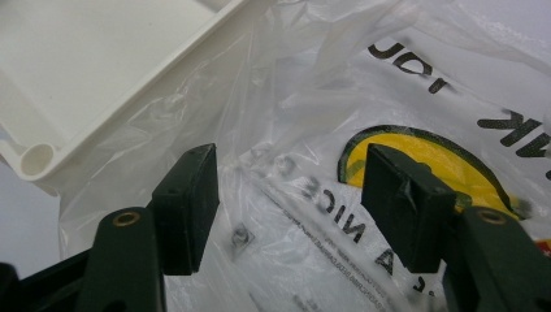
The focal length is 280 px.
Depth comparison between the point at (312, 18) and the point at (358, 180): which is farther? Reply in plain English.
The point at (358, 180) is the more distant one.
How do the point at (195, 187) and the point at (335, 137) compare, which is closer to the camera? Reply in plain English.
The nearer one is the point at (195, 187).
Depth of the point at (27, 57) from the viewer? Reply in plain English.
262 mm or so.
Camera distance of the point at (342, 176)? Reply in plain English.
Looks like 189 mm.
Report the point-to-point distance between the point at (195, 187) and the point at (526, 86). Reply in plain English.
I get 182 mm.
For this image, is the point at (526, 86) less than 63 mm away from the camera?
No
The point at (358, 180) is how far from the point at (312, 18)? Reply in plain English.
I'd say 103 mm.
